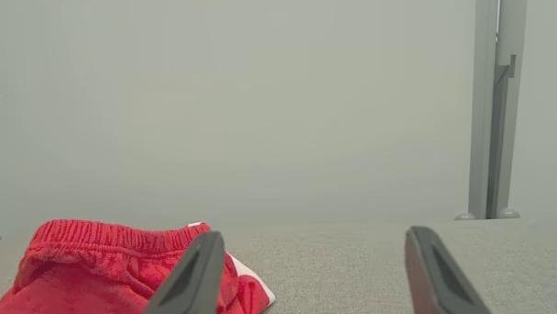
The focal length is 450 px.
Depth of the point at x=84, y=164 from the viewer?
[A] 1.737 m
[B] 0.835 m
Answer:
[B]
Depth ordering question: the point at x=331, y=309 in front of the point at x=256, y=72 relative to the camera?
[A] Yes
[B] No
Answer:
[A]
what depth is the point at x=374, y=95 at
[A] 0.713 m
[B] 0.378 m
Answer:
[A]
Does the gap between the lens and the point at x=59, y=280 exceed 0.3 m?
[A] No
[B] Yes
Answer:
[A]
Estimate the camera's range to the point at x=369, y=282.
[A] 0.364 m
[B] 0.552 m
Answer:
[A]
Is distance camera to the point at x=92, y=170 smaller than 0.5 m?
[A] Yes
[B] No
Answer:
[B]
